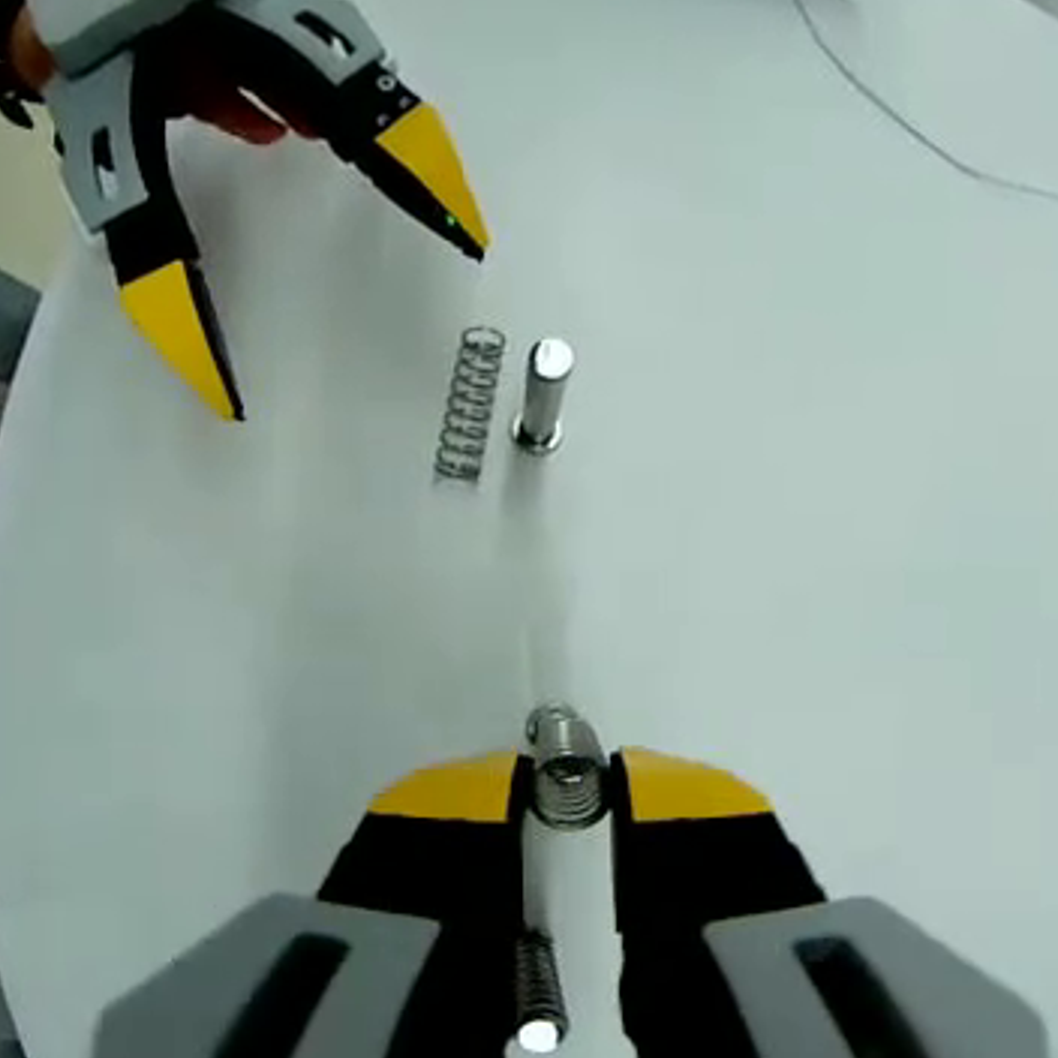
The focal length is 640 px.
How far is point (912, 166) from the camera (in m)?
0.292
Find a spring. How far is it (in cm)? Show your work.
Pixel: (482, 344)
Edges: (455, 476), (485, 329)
Apparent size = sqrt((485 - 455)^2 + (476 - 329)^2) = 150 px
Actual size: about 5.3 cm
Depth = focal length * actual size / apparent size = 640 * 5.3 / 150 = 22.6 cm
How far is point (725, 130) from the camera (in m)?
0.278
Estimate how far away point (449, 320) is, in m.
0.227
